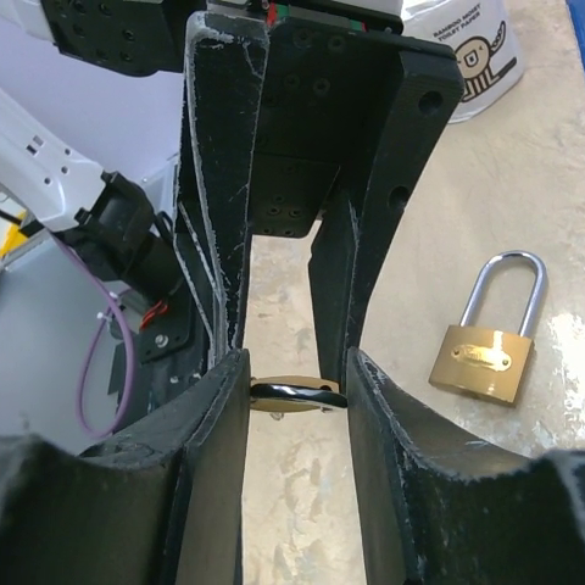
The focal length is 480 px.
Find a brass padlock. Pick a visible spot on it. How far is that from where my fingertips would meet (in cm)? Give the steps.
Where the fingertips would meet: pixel (298, 357), depth ≈ 14.9 cm
Brass padlock: pixel (482, 362), depth ≈ 30.7 cm
Forward = object depth − fingertip depth = 30.7 − 14.9 = 15.8 cm
Right of the fingertips ≈ 11.6 cm
Down from the fingertips ≈ 2.2 cm
Straight-line distance = √(forward² + right² + down²) = √(15.8² + 11.6² + 2.2²) = 19.7 cm
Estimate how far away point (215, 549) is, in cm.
8.2
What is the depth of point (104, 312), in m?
0.613
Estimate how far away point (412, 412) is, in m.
0.093
